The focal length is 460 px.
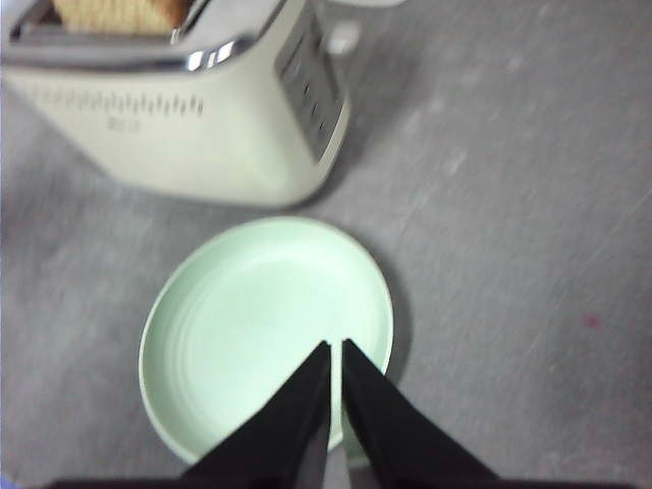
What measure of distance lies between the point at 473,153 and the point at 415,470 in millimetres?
381

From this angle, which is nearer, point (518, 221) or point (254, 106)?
point (254, 106)

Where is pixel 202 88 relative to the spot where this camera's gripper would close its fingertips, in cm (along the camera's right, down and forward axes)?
(-8.4, -12.8, 16.8)

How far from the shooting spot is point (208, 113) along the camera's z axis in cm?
31.2

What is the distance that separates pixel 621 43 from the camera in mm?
433

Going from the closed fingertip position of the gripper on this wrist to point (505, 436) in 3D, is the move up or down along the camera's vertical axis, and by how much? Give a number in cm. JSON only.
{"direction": "down", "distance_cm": 9.6}

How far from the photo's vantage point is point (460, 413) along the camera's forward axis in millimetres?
312

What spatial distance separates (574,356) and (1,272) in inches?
20.94

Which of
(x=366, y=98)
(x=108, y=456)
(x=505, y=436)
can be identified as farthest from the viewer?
(x=366, y=98)

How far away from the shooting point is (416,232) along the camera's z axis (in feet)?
1.270

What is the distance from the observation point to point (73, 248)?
467 millimetres

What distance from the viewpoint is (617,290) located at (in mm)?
327

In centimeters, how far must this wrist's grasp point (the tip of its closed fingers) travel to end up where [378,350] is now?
21.6

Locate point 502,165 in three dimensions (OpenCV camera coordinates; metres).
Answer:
(0.146, -0.067, 0.399)

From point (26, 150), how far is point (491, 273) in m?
0.560

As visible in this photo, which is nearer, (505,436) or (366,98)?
(505,436)

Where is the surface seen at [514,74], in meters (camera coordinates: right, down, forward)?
(0.174, -0.162, 0.445)

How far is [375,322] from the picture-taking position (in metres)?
0.346

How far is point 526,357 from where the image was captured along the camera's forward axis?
12.59 inches

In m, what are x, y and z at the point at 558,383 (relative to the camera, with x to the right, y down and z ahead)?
(0.149, 0.094, 0.307)

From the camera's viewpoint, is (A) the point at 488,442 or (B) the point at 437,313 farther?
(B) the point at 437,313

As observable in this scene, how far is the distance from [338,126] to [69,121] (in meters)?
0.226

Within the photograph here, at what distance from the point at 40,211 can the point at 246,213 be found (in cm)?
24.7

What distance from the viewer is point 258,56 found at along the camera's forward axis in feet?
0.944

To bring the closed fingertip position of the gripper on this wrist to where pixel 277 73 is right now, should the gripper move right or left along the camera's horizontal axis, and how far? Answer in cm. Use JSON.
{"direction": "left", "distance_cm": 3.9}

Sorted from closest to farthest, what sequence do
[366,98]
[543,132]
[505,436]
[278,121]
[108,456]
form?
[505,436] < [278,121] < [108,456] < [543,132] < [366,98]

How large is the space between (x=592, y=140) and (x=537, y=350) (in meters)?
0.193
